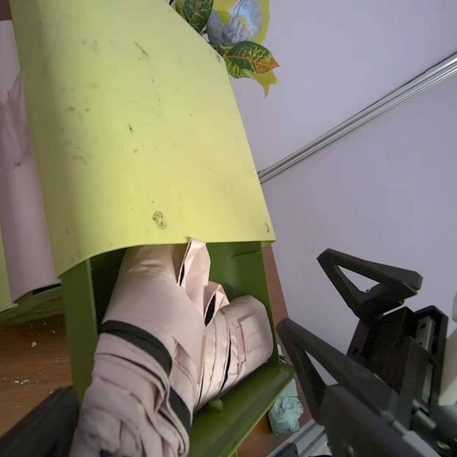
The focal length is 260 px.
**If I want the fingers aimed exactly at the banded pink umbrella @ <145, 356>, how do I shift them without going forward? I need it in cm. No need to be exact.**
Left 2cm / up 0cm

